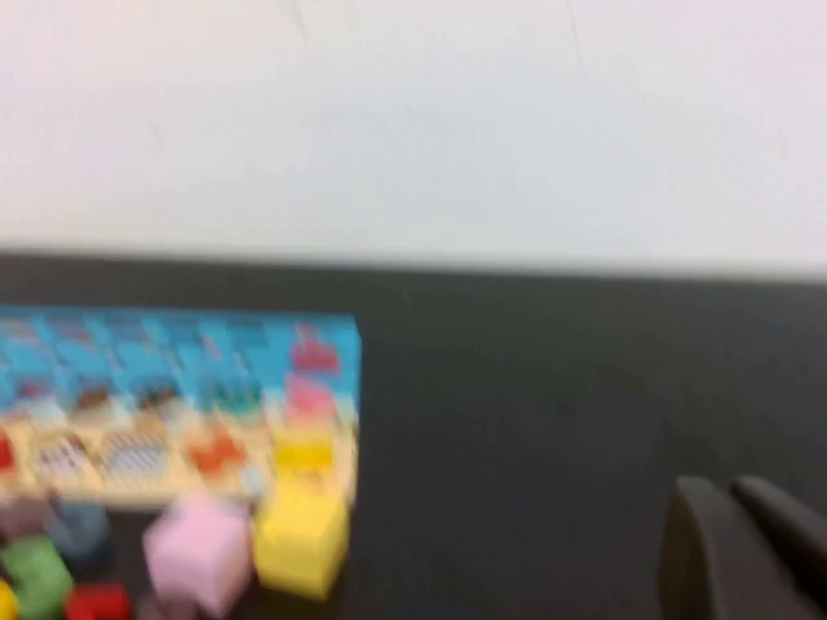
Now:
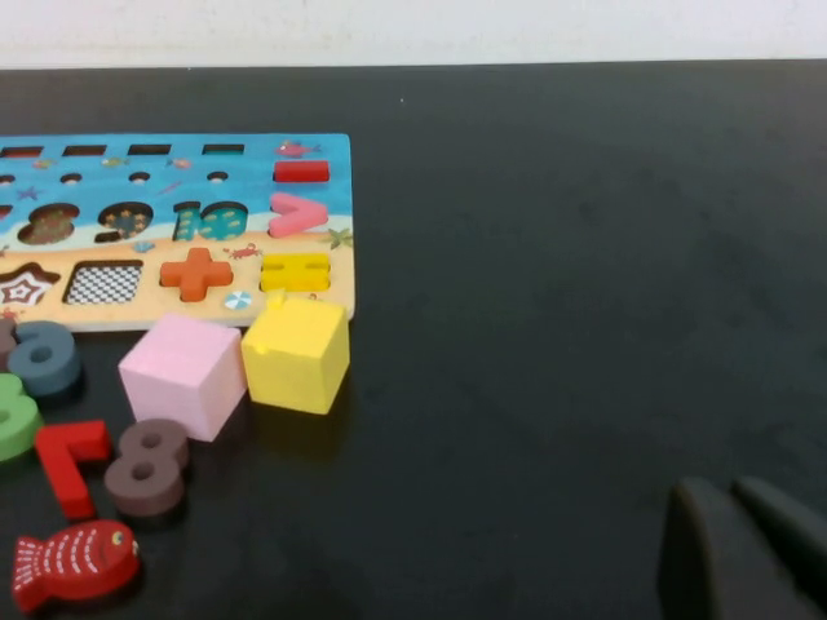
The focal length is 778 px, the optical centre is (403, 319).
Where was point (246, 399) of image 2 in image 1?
[253, 580]
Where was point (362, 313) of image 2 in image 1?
[362, 497]
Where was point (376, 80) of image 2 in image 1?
[383, 269]
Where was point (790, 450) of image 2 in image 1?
out of view
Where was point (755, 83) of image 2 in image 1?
[718, 294]
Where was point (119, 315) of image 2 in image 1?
[144, 483]
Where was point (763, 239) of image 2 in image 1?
[719, 448]
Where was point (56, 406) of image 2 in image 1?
[80, 571]
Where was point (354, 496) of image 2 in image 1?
out of view
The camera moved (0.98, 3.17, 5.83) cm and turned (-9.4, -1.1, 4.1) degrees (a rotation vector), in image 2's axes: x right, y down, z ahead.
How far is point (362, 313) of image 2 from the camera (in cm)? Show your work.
Same point in image 1: (362, 497)
Lens distortion: small
Corrected for the turn = (362, 497) rotated by (9.4, 1.1, -4.1) degrees = (386, 368)
Disparity in y = 368 - 313 = 55 px
Pixels from centre = 368 - 319 = 49 px
Depth = (focal length * move down - pixels from centre * move ahead) / disparity = (778 * 3.17 - 49 * 5.83) / 55 = (2466.26 - 285.67) / 55 = 2180.59 / 55 = 39.6 cm
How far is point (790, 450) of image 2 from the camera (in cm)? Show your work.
Same point in image 1: out of view, so can't triangulate
Estimated depth: about 34.5 cm
